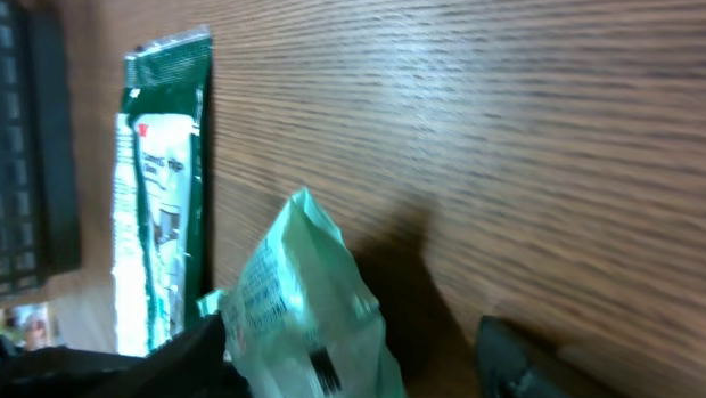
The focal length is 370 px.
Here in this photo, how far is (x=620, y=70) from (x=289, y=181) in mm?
111

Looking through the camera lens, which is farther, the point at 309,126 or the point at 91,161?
the point at 91,161

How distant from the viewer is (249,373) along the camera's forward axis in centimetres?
10.2

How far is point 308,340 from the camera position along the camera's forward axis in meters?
0.09

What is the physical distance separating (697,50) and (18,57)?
1.790 ft

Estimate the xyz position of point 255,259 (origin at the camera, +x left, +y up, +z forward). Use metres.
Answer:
(0.028, -0.018, 0.108)

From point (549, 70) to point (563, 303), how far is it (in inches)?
2.08

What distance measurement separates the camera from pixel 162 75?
0.22m

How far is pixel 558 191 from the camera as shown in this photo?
3.24 inches

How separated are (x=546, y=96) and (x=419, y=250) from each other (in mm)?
52

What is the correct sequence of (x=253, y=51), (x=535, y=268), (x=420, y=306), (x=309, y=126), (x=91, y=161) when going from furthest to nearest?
(x=91, y=161) > (x=253, y=51) > (x=309, y=126) > (x=420, y=306) > (x=535, y=268)

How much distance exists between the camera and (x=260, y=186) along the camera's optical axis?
164mm

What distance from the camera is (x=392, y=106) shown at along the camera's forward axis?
0.365 feet

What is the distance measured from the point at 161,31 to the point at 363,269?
200mm

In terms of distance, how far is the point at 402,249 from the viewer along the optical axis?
0.373 ft

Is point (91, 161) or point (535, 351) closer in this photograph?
point (535, 351)

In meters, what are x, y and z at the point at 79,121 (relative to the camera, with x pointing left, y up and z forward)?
(0.297, 0.084, 0.395)

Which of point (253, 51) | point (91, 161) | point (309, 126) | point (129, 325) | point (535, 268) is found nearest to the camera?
point (535, 268)

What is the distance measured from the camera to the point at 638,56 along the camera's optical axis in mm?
71

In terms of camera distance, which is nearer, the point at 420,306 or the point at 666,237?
the point at 666,237

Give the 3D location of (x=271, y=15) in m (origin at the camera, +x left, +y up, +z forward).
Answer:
(0.033, 0.073, 0.147)

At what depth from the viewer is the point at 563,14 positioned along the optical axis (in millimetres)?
78
